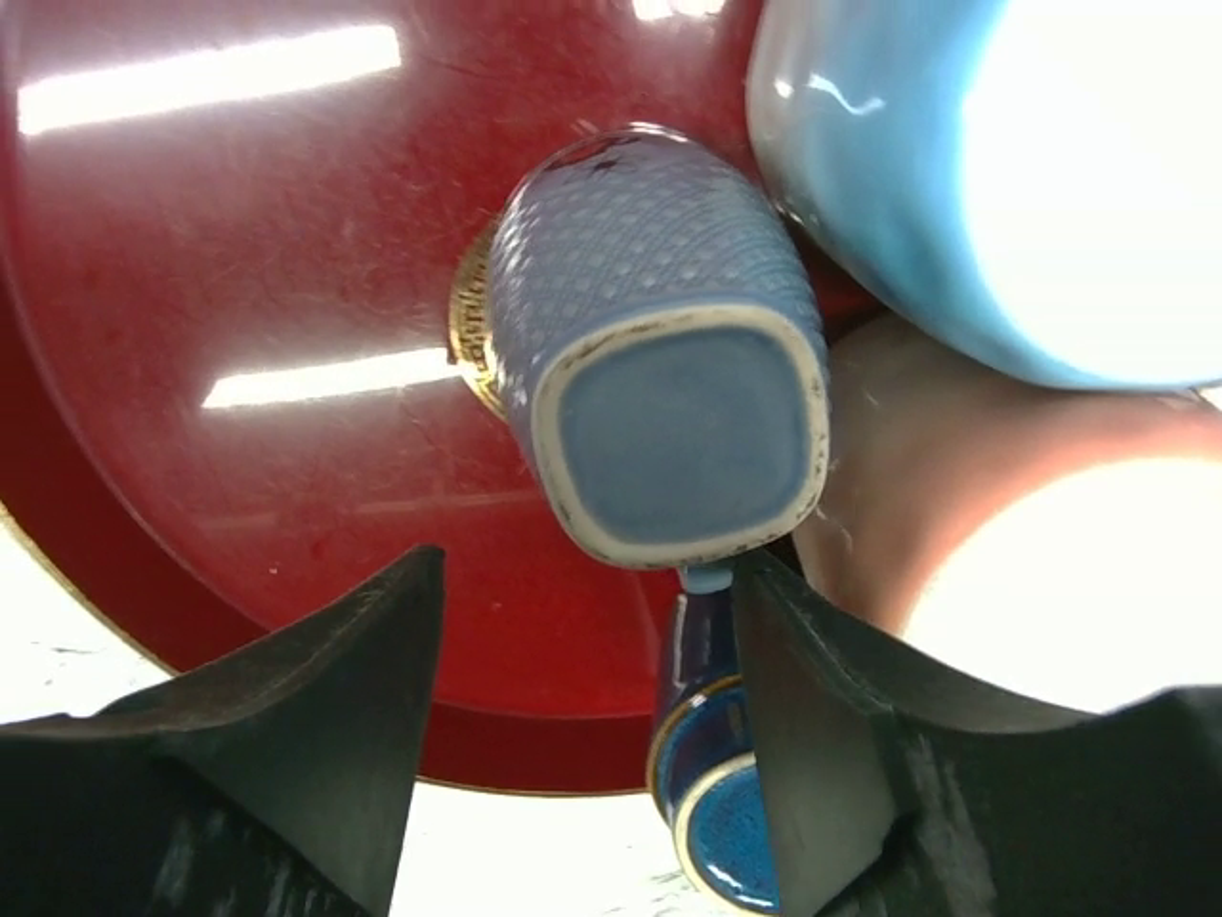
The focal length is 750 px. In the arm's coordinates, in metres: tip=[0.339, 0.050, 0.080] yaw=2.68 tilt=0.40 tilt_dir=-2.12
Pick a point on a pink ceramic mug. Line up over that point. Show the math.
Pink ceramic mug: pixel (1024, 530)
Spot straight below the gripper: (584, 431)
Error right in the picture: about 0.069 m
Error up in the picture: about 0.022 m (as if seen from straight overhead; perspective puts the point's pixel below the landing spot)
Picture right, in the arm's axes = (cos(yaw), sin(yaw)) = (cos(2.68), sin(2.68)) = (-0.895, 0.445)
Picture up, in the arm's axes = (-sin(yaw), cos(yaw)) = (-0.445, -0.895)
Move = error right * picture right + error up * picture up = 0.069 * (-0.895, 0.445) + 0.022 * (-0.445, -0.895) = (-0.072, 0.011) m
Target = tip + move = (0.339, 0.050) + (-0.072, 0.011) = (0.267, 0.061) m
Distance to move = sqrt((-0.072)^2 + 0.011^2) = 0.073 m
Lined up to begin with (within 0.02 m)? 0.073 >= 0.02, so no
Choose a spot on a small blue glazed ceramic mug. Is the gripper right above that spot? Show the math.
Small blue glazed ceramic mug: pixel (659, 354)
Spot straight below the gripper: (584, 431)
Error right in the picture: about 0.012 m
Error up in the picture: about 0.052 m
Picture right, in the arm's axes = (cos(yaw), sin(yaw)) = (cos(2.68), sin(2.68)) = (-0.895, 0.445)
Picture up, in the arm's axes = (-sin(yaw), cos(yaw)) = (-0.445, -0.895)
Move = error right * picture right + error up * picture up = 0.012 * (-0.895, 0.445) + 0.052 * (-0.445, -0.895) = (-0.034, -0.041) m
Target = tip + move = (0.339, 0.050) + (-0.034, -0.041) = (0.305, 0.009) m
Distance to move = sqrt((-0.034)^2 + (-0.041)^2) = 0.053 m
Lined up (within 0.02 m)? 0.053 >= 0.02, so no
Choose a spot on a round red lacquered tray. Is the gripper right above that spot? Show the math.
Round red lacquered tray: pixel (252, 190)
Spot straight below the gripper: (584, 431)
Error right in the picture: about -0.072 m
Error up in the picture: about 0.065 m
Picture right, in the arm's axes = (cos(yaw), sin(yaw)) = (cos(2.68), sin(2.68)) = (-0.895, 0.445)
Picture up, in the arm's axes = (-sin(yaw), cos(yaw)) = (-0.445, -0.895)
Move = error right * picture right + error up * picture up = -0.072 * (-0.895, 0.445) + 0.065 * (-0.445, -0.895) = (0.036, -0.090) m
Target = tip + move = (0.339, 0.050) + (0.036, -0.090) = (0.375, -0.040) m
Distance to move = sqrt(0.036^2 + (-0.090)^2) = 0.097 m
Lined up (within 0.02 m)? 0.097 >= 0.02, so no
